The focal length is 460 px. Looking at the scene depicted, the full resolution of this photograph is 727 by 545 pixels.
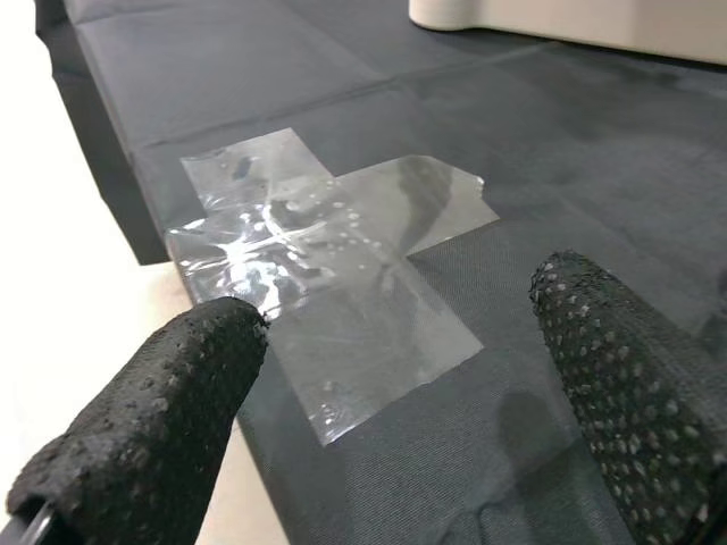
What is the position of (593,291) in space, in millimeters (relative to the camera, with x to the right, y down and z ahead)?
(38, 4, 80)

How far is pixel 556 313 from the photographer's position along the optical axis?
0.087 m

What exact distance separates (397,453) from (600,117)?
0.764 feet

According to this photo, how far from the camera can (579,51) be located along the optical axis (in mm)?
333

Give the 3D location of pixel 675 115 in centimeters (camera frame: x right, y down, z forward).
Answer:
(17.5, -8.7, 27.3)

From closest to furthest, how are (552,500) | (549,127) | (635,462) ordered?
(635,462) → (552,500) → (549,127)

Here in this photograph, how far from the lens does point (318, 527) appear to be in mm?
123

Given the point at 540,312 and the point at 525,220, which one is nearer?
the point at 540,312

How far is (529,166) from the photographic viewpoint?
0.773 feet

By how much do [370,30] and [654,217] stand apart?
0.828 feet

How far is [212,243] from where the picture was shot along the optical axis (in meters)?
0.195

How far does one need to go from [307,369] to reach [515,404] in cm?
6.8

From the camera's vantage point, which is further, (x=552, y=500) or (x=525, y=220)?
(x=525, y=220)

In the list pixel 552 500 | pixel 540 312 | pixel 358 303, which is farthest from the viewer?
pixel 358 303

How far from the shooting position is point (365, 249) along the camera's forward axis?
0.193m

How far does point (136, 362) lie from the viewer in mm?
72

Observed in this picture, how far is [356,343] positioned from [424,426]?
3.7 centimetres

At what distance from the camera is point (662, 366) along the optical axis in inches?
2.46

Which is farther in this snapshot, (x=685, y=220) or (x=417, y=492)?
(x=685, y=220)

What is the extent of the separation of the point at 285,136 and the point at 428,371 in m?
0.160

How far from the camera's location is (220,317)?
8.4cm

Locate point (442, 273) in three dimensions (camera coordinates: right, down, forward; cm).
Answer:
(2.7, 0.3, 18.4)
